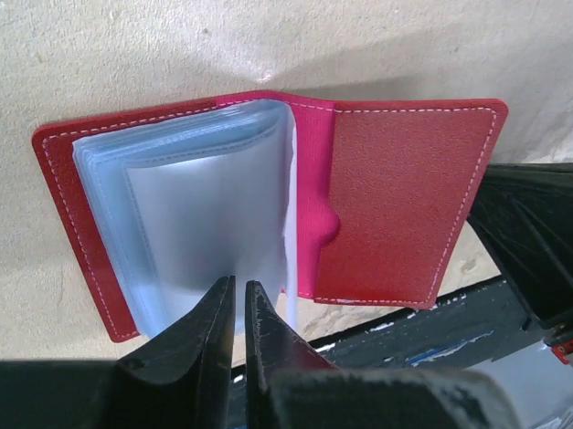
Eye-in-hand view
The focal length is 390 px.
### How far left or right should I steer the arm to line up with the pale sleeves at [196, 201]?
Left by 0.5 inches.

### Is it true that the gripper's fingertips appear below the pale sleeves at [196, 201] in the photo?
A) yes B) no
A

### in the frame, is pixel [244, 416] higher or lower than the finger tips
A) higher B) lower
B

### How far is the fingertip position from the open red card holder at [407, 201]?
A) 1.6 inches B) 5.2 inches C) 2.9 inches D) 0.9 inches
C

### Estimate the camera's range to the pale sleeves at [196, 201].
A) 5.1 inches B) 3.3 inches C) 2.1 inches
A

